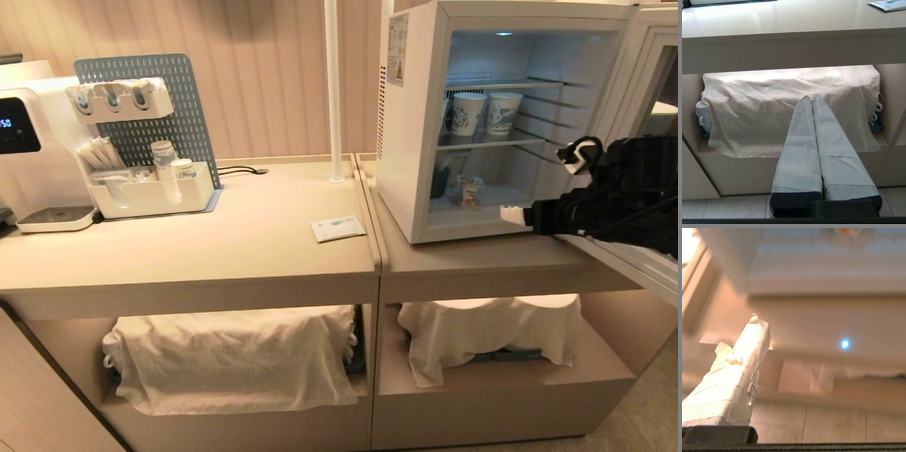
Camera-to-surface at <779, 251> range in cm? Approx. 29.5cm.
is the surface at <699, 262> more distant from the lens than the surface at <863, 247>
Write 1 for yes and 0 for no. 1
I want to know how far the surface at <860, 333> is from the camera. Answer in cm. Approx. 27.9cm.
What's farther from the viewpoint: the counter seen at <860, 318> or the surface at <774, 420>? The surface at <774, 420>.
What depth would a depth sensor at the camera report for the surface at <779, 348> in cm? Approx. 30.3cm.
